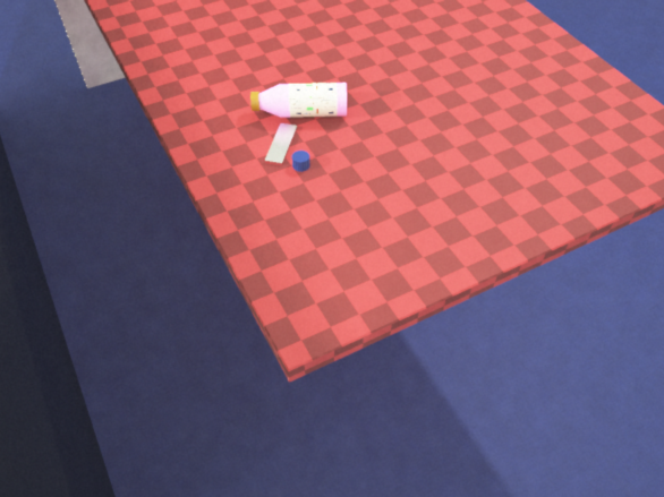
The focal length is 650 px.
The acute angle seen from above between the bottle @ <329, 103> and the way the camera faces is 89 degrees.
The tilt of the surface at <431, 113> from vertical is 90 degrees.
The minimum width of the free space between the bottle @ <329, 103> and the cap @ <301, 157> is 84 mm.
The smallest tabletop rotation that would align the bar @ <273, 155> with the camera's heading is 14 degrees.
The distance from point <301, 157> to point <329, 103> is 113 mm.
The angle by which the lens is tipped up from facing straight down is 40 degrees.
